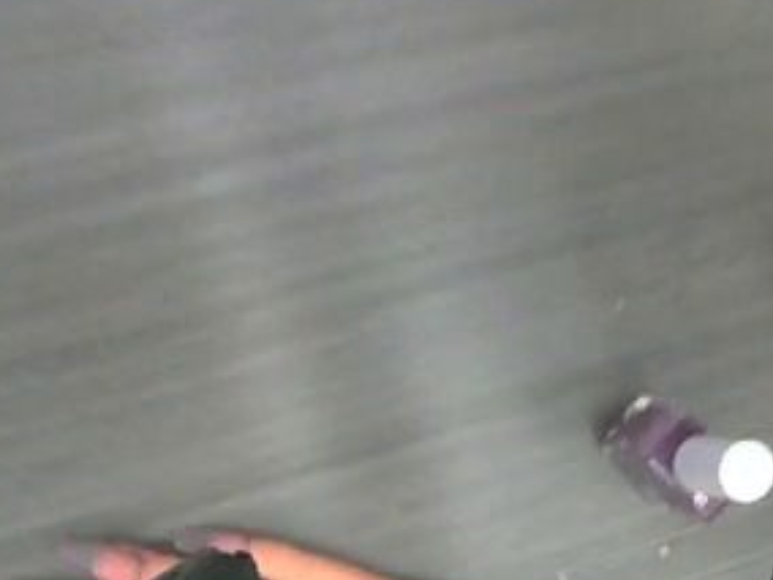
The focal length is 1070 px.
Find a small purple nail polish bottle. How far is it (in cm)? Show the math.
Pixel: (676, 461)
Opposite edges: (671, 504), (703, 426)
Apparent size = √((703 − 671)² + (504 − 426)²) = 84 px
Physical size ≈ 2.4 cm
Distance = focal length × physical size ÷ apparent size = 1070 × 2.4 ÷ 84 = 30.6 cm
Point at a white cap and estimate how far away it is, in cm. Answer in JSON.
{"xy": [730, 469], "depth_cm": 26.9}
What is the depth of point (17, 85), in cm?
27.7
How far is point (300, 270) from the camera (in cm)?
30.0
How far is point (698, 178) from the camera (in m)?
0.331
